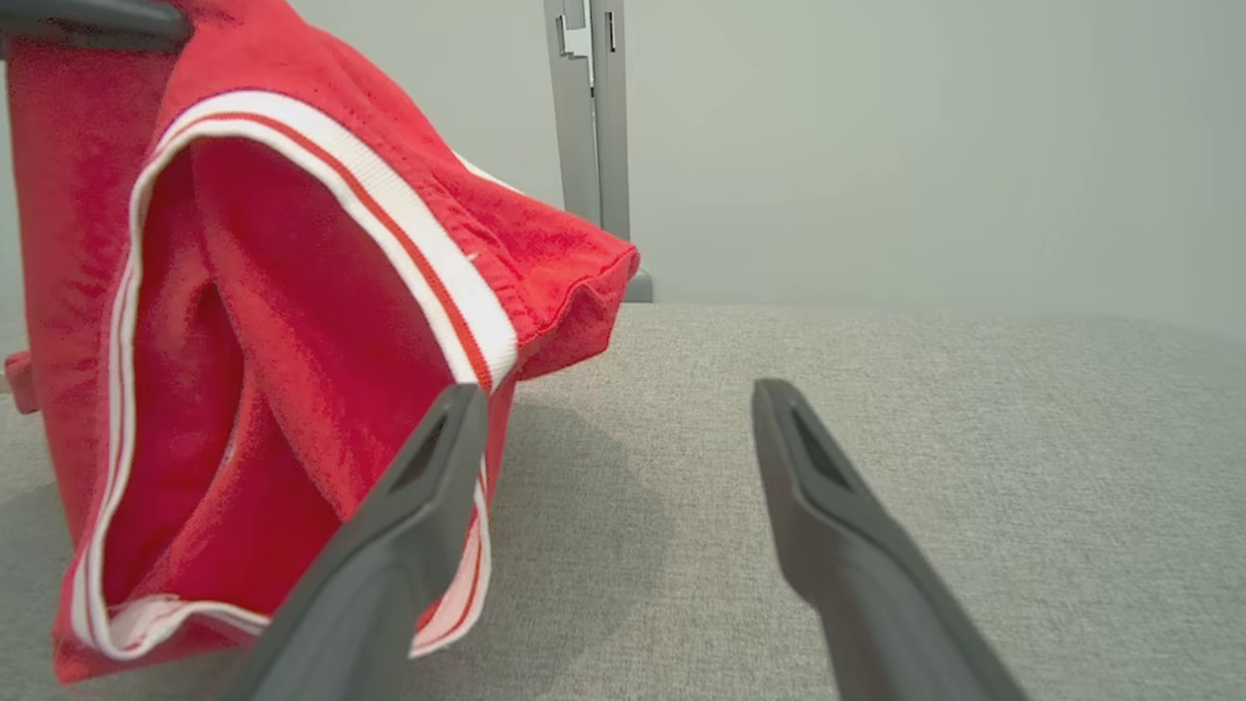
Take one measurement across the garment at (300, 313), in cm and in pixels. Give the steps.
Physical size ≈ 14.3 cm
Edges: (27, 315), (615, 312)
Size in the image = √((615 - 27)² + (315 - 312)²) = 588 px
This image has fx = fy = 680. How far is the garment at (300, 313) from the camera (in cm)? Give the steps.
Depth = focal length × physical size / size in the image = 680 × 14.3 / 588 = 16.5 cm
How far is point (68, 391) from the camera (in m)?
0.16
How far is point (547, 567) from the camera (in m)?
0.23
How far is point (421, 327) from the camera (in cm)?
14.8
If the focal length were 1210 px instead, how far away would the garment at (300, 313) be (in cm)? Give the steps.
Depth = focal length × physical size / size in the image = 1210 × 14.3 / 588 = 29.4 cm
